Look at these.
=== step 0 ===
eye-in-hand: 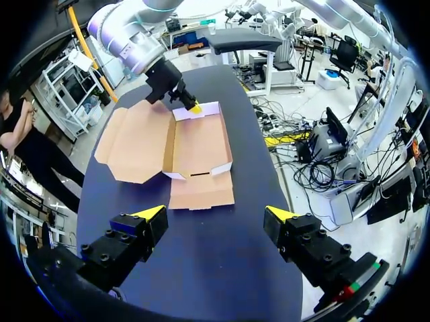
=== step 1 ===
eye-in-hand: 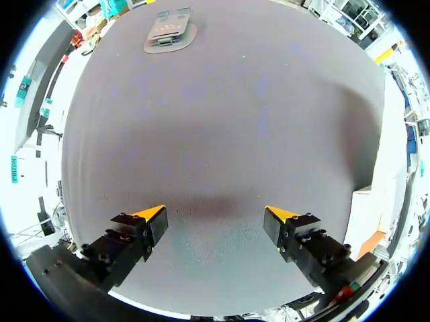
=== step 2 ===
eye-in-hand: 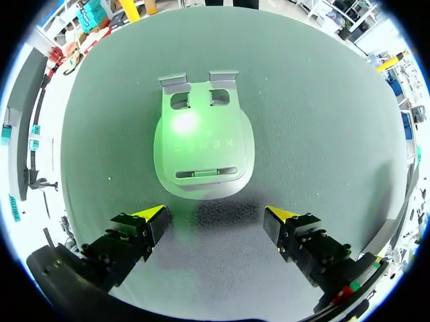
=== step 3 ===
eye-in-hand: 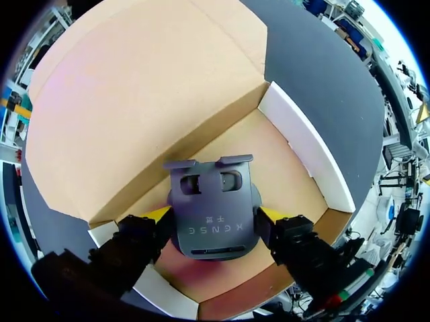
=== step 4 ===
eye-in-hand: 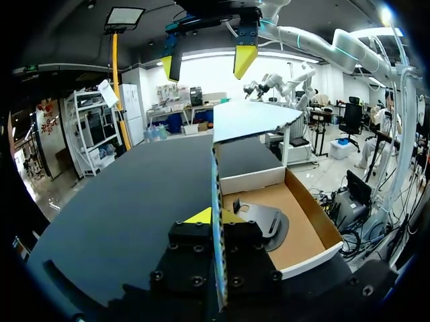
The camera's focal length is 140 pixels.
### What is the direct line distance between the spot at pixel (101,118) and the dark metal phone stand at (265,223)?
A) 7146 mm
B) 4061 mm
B

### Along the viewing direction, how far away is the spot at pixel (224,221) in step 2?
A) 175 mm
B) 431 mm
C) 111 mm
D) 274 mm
C

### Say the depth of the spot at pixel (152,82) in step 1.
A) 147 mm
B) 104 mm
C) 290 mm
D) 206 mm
A

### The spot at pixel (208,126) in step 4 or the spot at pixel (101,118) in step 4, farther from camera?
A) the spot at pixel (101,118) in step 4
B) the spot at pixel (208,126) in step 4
B

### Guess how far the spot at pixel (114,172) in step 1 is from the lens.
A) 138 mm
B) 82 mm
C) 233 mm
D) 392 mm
A

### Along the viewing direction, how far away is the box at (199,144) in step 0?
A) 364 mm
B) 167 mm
A

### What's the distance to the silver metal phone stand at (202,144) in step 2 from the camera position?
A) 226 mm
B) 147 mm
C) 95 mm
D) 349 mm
C

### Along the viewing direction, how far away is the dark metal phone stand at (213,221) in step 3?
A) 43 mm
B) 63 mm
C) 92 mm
C

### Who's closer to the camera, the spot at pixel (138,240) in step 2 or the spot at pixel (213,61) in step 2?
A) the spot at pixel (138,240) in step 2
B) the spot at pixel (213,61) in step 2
A

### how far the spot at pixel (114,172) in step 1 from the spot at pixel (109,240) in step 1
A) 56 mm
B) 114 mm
B

